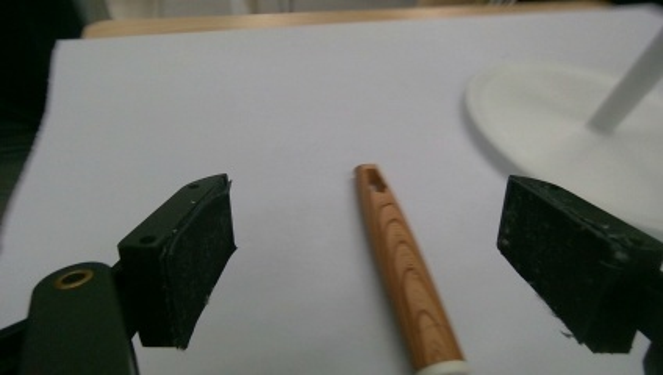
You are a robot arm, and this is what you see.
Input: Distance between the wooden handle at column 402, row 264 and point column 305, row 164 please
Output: 3.9 inches.
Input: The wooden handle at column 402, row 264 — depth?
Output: 6.1 inches.
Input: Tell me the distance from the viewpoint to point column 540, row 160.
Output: 9.1 inches.
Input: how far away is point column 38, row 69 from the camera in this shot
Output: 39.1 inches.
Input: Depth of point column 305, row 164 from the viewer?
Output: 8.8 inches.
